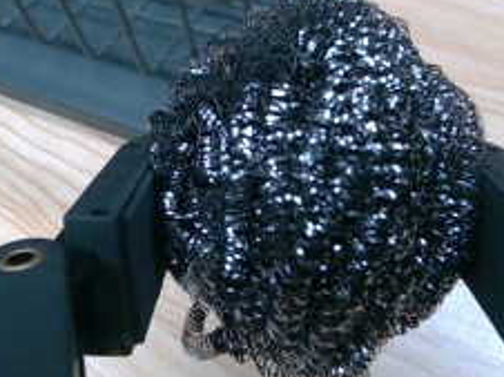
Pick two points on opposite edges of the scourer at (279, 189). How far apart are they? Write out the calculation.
Real size ≈ 5.4 cm
Endpoints: (159, 189), (478, 189)
Size in pixels = 478 - 159 = 319 px
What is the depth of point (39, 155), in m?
0.232
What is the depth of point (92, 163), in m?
0.226
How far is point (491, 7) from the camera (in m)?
0.263
